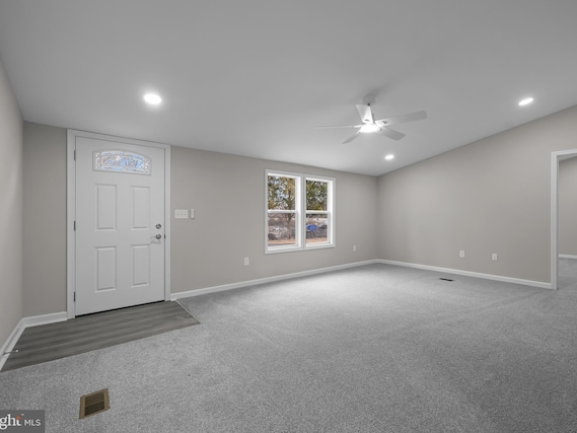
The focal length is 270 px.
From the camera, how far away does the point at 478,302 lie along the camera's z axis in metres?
3.64

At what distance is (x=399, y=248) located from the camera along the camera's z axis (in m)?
6.51

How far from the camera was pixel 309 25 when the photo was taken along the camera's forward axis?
2134mm

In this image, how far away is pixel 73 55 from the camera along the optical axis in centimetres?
223

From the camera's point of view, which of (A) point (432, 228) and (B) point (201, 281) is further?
(A) point (432, 228)

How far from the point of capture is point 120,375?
2.14 metres

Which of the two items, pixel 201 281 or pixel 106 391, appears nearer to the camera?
pixel 106 391

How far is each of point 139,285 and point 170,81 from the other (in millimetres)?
2675

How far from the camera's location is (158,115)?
3243 mm

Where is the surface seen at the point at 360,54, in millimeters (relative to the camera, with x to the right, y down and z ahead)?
(668, -1494, 2491)

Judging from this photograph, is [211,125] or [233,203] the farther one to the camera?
[233,203]

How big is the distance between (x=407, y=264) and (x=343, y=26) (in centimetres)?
546

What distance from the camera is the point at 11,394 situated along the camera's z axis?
6.29 ft

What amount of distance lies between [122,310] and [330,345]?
109 inches

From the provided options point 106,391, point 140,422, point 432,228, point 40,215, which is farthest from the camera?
point 432,228

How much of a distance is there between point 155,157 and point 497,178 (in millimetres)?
5789

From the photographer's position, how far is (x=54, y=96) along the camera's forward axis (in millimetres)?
2768

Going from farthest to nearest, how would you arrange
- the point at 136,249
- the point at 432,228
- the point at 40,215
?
the point at 432,228 → the point at 136,249 → the point at 40,215

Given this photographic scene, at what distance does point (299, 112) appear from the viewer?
3.45 metres

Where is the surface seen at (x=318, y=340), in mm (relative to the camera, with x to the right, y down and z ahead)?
(301, 1204, 2644)

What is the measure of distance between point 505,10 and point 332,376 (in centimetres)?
325

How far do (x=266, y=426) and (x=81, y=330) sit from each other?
8.41 ft

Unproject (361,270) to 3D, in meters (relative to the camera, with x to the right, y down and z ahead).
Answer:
(1.63, 1.20, 6.00)
